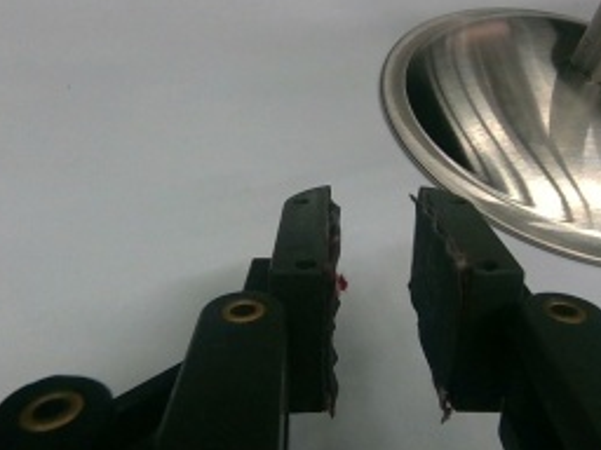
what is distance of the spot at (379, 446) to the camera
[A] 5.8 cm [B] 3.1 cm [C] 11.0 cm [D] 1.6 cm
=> C
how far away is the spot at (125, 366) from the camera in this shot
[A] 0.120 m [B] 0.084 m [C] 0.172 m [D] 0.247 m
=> A
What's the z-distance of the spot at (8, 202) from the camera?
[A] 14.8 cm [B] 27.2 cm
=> A
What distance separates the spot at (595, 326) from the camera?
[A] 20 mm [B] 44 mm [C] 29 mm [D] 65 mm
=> D
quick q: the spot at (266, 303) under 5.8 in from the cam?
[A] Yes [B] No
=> A
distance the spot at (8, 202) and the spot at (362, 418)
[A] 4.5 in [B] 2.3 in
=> A
